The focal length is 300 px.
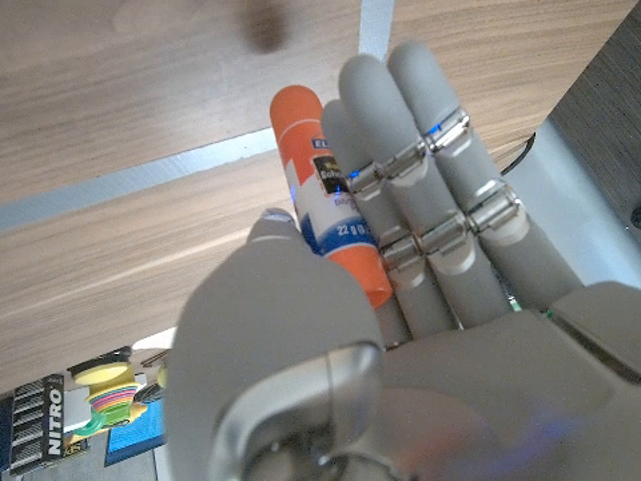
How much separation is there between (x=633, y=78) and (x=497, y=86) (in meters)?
1.252

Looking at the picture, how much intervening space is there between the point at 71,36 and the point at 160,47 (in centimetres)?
2.9

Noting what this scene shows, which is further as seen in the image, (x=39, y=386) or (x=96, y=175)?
(x=39, y=386)

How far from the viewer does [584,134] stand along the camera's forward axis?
3.730 ft

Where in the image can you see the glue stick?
(331, 214)

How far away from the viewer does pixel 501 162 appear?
1.138 ft

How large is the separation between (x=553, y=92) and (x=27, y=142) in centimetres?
38.1

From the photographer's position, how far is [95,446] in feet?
5.209

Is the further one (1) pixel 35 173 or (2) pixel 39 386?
(2) pixel 39 386

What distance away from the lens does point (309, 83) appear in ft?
0.584

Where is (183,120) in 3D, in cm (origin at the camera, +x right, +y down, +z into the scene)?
(-7.2, -5.9, 17.6)

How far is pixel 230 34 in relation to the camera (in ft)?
0.480

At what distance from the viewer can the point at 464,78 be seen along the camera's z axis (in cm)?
20.9

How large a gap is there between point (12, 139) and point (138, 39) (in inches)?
3.01

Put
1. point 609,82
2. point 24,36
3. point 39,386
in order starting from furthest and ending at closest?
1. point 609,82
2. point 39,386
3. point 24,36

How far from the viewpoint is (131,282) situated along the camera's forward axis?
298 millimetres

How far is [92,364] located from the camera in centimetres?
54.4

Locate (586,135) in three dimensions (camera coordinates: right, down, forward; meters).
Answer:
(1.135, -0.412, 1.127)
